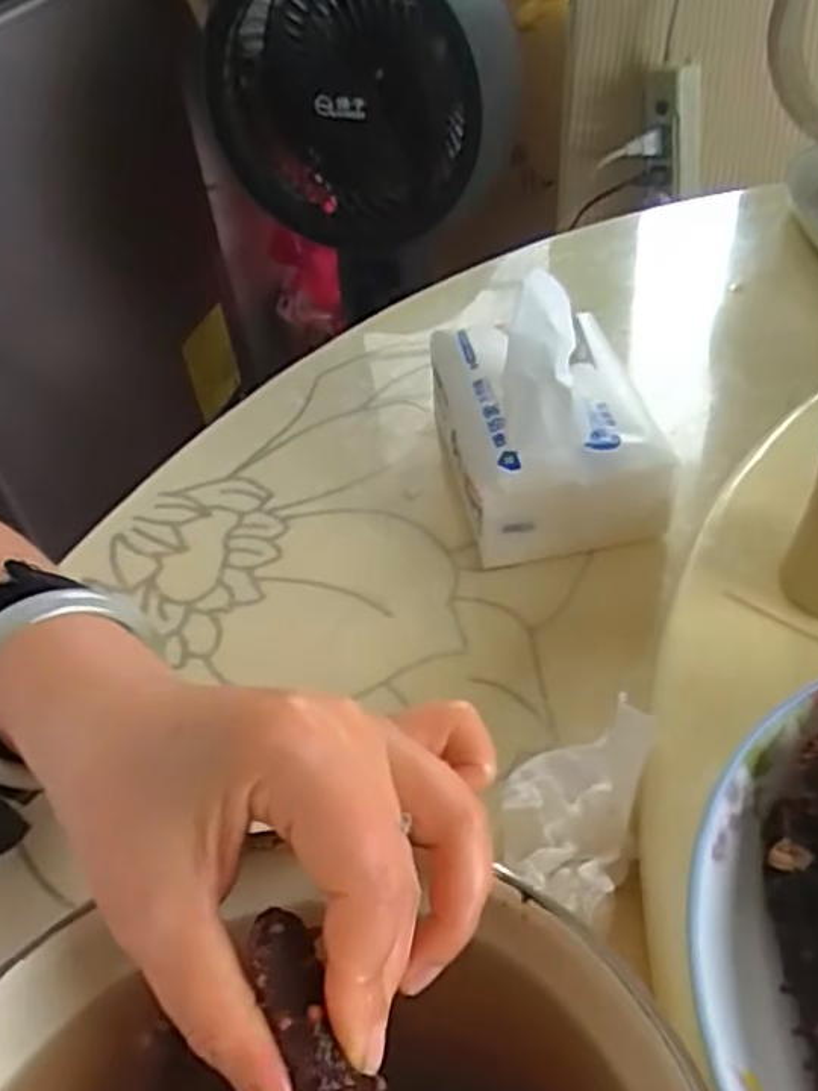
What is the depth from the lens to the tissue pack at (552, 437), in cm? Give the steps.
Edges: (527, 273), (621, 544)
Physical size parallel to the image plane ~ 14.2 cm
Size in pixels = sqrt((621 - 527)**2 + (544 - 273)**2) = 287 px
Focal length ~ 860 px
Depth = focal length * physical size / size in pixels = 860 * 14.2 / 287 = 42.6 cm
